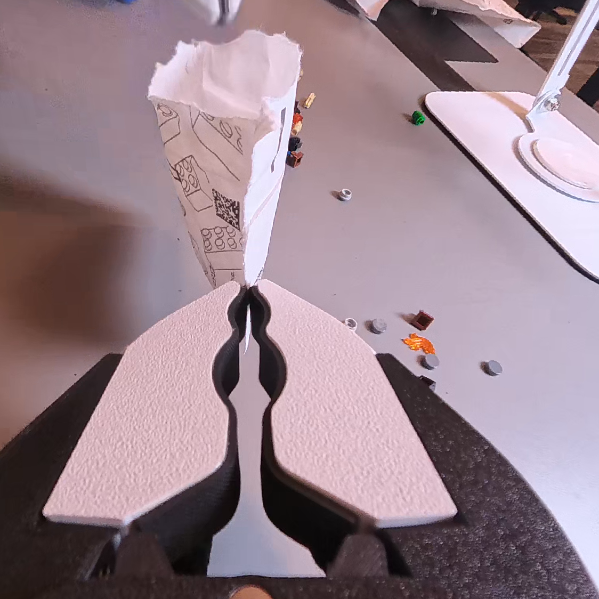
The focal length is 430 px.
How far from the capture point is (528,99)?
46.8 cm

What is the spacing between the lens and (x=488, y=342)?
24.6 cm

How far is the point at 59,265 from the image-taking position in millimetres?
188

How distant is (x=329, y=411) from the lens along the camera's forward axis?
0.082 m

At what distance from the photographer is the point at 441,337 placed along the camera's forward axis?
0.777 ft

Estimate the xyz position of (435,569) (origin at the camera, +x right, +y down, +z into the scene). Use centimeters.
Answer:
(1.8, 3.6, 5.9)

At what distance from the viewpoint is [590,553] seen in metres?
0.190

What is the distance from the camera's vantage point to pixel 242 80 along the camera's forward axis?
11.2cm

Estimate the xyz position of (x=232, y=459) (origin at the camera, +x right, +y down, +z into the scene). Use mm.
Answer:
(-12, 27, 71)

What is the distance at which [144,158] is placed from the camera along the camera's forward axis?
0.248 metres

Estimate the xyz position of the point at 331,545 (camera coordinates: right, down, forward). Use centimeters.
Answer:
(0.5, 4.0, 6.9)

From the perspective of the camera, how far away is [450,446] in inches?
3.05
